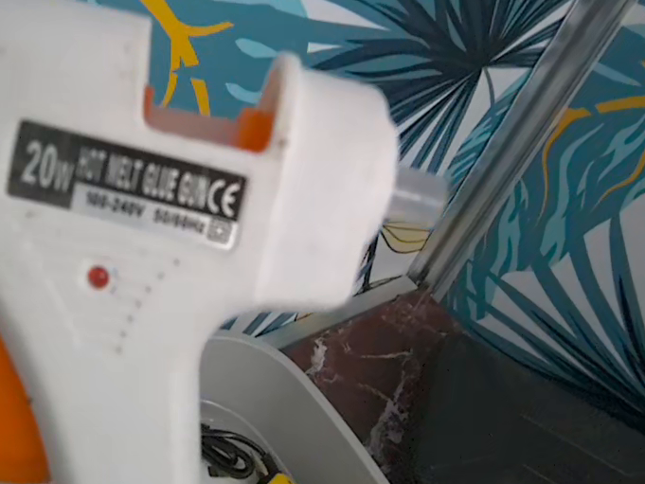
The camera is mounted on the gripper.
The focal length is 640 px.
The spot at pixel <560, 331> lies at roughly 31.4 in from the camera.
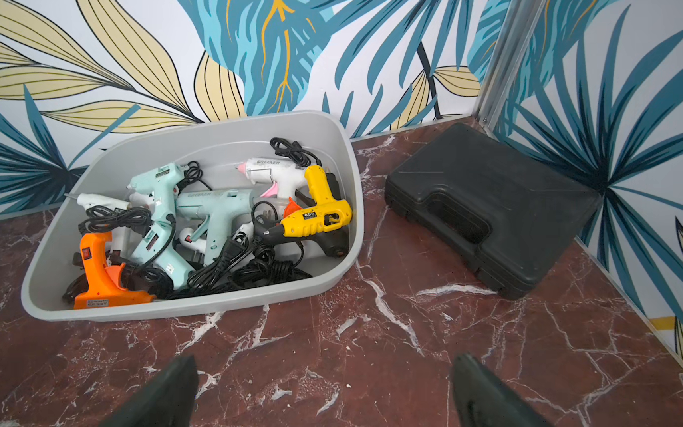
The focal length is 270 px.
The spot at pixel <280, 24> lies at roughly 16.8 in from the camera.
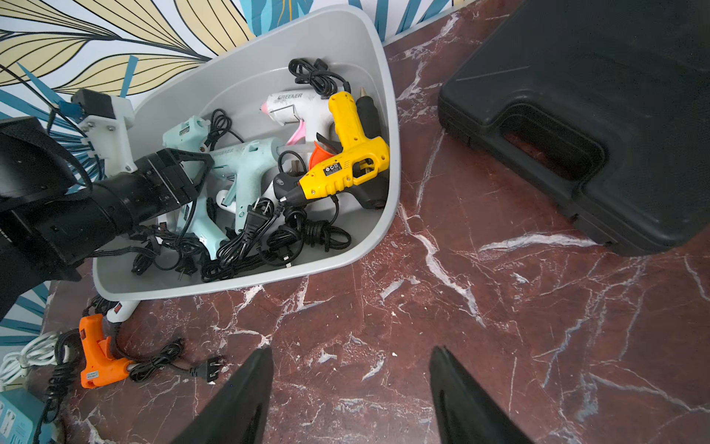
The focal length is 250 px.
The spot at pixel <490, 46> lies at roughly 10.4 in from the camera.
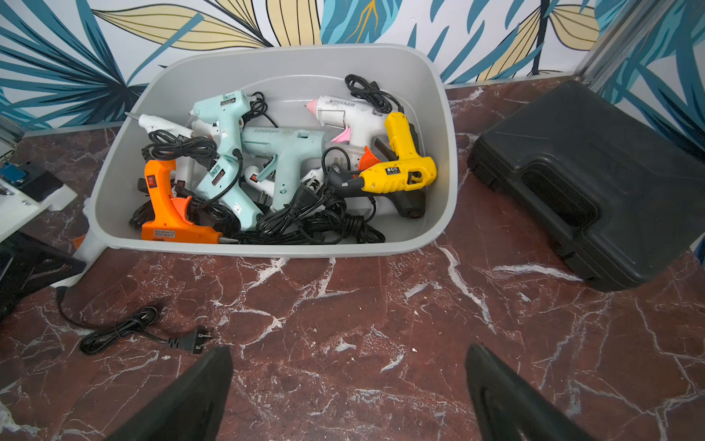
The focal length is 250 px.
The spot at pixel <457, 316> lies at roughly 12.2 in from the camera.
